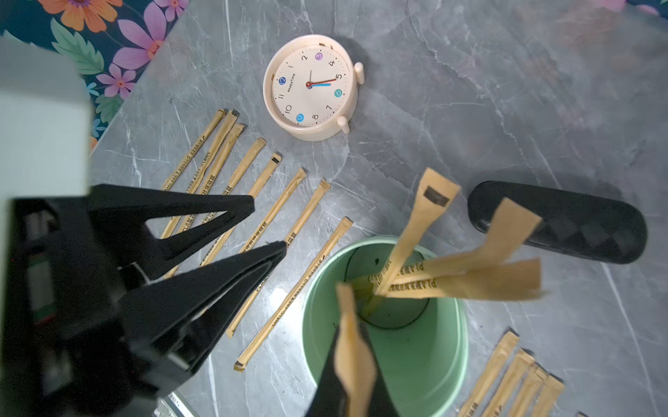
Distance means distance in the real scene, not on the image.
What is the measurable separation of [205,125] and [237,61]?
107mm

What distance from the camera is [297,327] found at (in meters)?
0.306

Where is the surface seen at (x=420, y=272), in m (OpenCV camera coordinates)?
(0.048, 0.041, 0.148)

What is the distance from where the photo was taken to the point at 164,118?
1.258ft

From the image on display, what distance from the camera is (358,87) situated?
1.074 feet

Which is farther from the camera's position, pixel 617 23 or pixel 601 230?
pixel 617 23

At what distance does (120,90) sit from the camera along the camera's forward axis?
0.447 m

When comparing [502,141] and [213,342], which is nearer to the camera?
[213,342]

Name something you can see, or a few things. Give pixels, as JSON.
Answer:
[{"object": "black glasses case", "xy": [556, 220]}]

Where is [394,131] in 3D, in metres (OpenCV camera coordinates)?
(0.066, -0.089, 0.312)

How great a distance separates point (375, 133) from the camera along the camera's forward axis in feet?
1.039

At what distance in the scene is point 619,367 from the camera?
9.53 inches

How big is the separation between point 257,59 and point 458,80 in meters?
0.295

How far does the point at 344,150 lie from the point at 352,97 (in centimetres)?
6.4

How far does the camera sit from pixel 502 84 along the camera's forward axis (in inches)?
11.60

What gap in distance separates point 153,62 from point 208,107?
14.2cm

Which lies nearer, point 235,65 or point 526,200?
point 526,200

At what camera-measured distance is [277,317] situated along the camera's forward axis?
1.013ft
